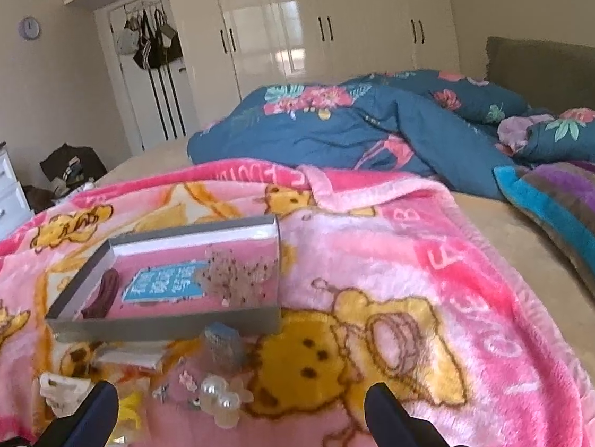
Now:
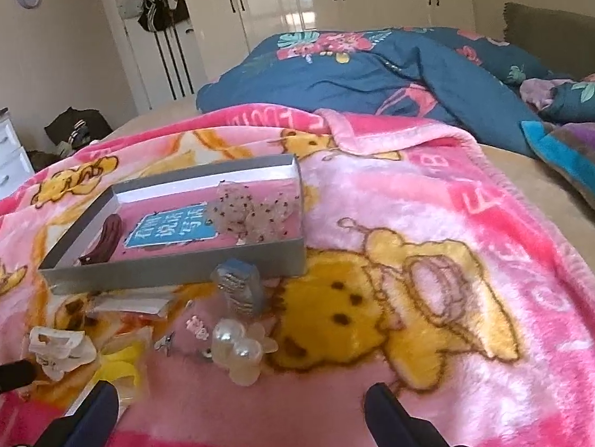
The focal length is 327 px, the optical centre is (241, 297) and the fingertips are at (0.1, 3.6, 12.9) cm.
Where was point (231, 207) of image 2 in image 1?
[216, 271]
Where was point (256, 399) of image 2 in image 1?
[236, 439]
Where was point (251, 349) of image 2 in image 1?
[231, 400]
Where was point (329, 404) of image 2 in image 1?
[296, 443]
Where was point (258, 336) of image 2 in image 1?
[238, 389]
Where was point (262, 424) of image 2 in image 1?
out of view
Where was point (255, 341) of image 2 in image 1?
[234, 393]
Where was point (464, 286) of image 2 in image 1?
[419, 341]
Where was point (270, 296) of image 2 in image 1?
[250, 352]
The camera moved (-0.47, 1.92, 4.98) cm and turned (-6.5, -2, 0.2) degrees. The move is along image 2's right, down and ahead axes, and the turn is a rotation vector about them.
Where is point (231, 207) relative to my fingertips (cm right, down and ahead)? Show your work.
In image 1: (216, 271)
Lens distortion: too large to triangulate
Estimated depth ≈ 34.7 cm
Right of the camera ≈ -1.1 cm
Down from the camera ≈ -9.8 cm
From the fingertips = (right, down, depth) − fingertips = (-1.1, -9.8, 34.7) − (0.1, 3.6, 12.9) = (-1.2, -13.4, 21.8) cm
Would the fingertips close on that exact spot? no
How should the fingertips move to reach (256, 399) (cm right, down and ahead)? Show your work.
In image 1: (236, 439)
Lens distortion: small
With the camera's turn undone = (236, 439) rotated by (6.5, 2, -0.2) degrees = (248, 397)
Parallax in x = 248 − 256 = -8 px, too small to triangulate
Estimated depth ≈ 20.8 cm
Right of the camera ≈ 1.0 cm
Down from the camera ≈ 6.7 cm
From the fingertips = (right, down, depth) − fingertips = (1.0, 6.7, 20.8) − (0.1, 3.6, 12.9) = (0.9, 3.1, 7.9) cm
Would the fingertips close on that exact spot? no
